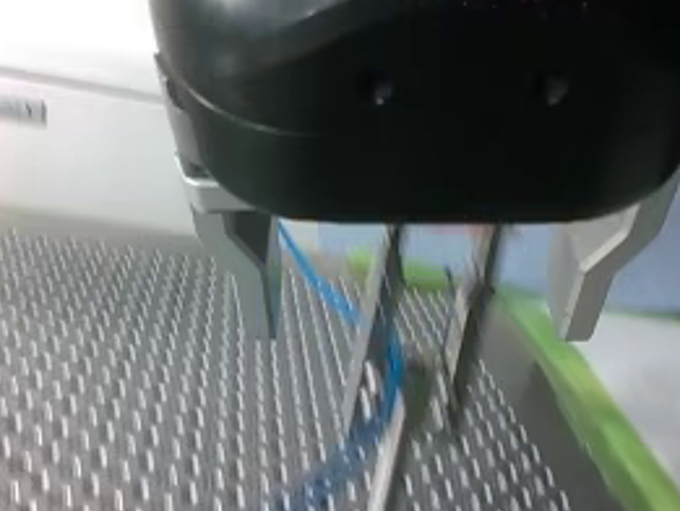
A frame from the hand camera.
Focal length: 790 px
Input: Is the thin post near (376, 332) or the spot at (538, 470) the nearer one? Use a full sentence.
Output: Between the thin post near (376, 332) and the spot at (538, 470), the one more in the foreground is the thin post near (376, 332).
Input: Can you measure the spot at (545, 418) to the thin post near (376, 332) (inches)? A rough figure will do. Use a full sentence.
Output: The distance of the spot at (545, 418) from the thin post near (376, 332) is about 12 in.
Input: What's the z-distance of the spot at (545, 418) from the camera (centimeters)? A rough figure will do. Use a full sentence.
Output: The spot at (545, 418) lies at roughly 47 cm from the camera.
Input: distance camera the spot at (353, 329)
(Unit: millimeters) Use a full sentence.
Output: The range from the camera to the spot at (353, 329) is 538 mm.
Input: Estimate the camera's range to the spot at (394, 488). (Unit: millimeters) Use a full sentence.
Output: The camera is separated from the spot at (394, 488) by 211 mm.
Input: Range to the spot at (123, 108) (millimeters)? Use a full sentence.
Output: The depth of the spot at (123, 108) is 1078 mm.
